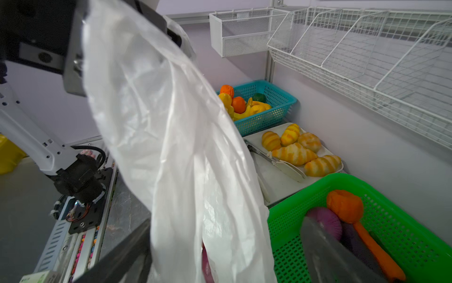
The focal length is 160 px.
Distance from the fingertips to the ribbed purple onion: 35.1cm.
Horizontally, the perforated green basket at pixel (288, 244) is offset from the gripper to the right.
Projected onto the approach axis, the distance from the fingertips to the carrot comes to 12.4cm.
The forward distance from the fingertips along the approach axis to the perforated green basket is 16.1cm.
The left/right gap between the gripper fingers and the carrot measures 30.8cm to the right.
For the arm to point straight at the carrot, its up/down shift in the gripper's own frame is 25.6cm down.
